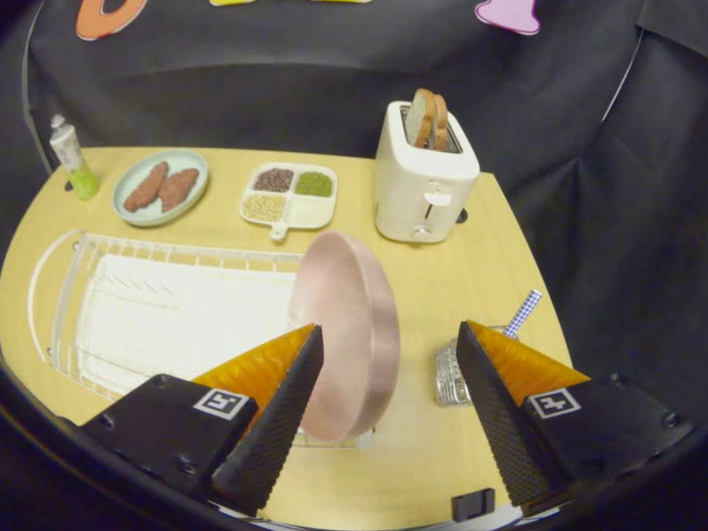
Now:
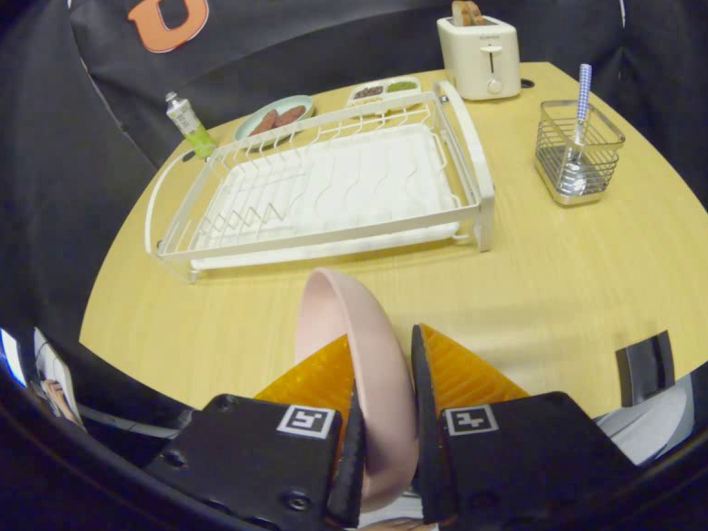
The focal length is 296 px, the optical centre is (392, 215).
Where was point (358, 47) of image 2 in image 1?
[284, 100]
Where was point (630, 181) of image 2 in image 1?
hidden
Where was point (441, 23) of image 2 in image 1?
[392, 116]
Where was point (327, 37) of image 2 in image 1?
[254, 77]
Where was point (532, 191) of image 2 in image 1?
[415, 385]
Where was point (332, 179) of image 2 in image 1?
[205, 328]
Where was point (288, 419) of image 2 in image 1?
on the gripper
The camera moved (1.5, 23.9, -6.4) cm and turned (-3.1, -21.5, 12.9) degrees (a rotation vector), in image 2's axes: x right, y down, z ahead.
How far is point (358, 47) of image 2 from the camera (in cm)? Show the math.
Match in image 1: (284, 100)
Lens distortion: too large to triangulate
Depth ≈ 67.4 cm
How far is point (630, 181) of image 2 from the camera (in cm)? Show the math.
Match in image 1: hidden, so can't triangulate
Depth ≈ 31.4 cm
